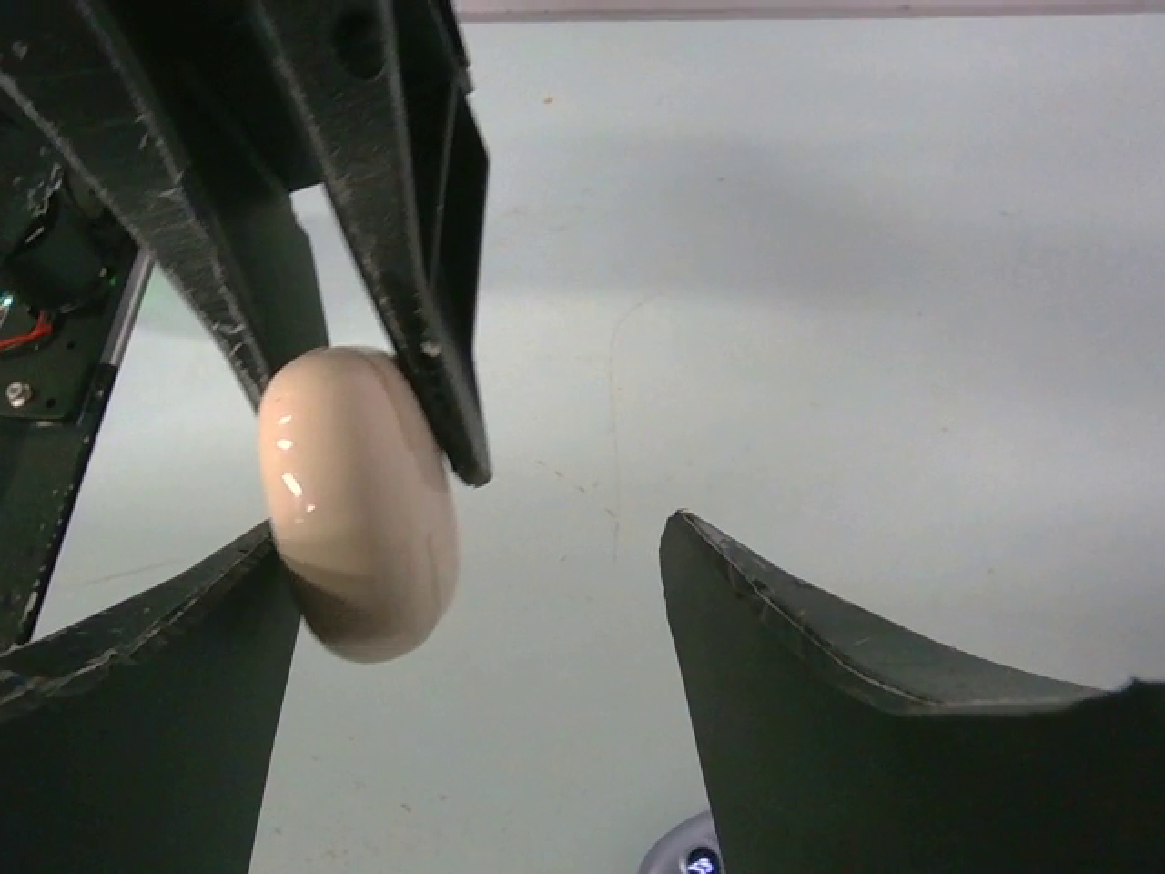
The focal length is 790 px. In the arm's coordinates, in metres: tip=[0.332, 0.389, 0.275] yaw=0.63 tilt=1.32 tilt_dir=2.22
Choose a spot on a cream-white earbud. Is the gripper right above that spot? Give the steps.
Cream-white earbud: at (357, 492)
Where the gripper would land: (522, 698)
Offset right in the picture ≈ -0.017 m
Offset up in the picture ≈ -0.004 m
Picture right, in the arm's axes = (cos(yaw), sin(yaw)) = (cos(0.63), sin(0.63)) = (0.808, 0.589)
Picture up, in the arm's axes = (-sin(yaw), cos(yaw)) = (-0.589, 0.808)
Move = offset right × picture right + offset up × picture up = -0.017 × (0.808, 0.589) + (-0.004) × (-0.589, 0.808) = (-0.011, -0.013) m
Target = tip + move = (0.332, 0.389) + (-0.011, -0.013) = (0.321, 0.376) m
Distance to move = √((-0.011)² + (-0.013)²) = 0.017 m
Lined up (within 0.02 m)? 0.017 < 0.02, so yes
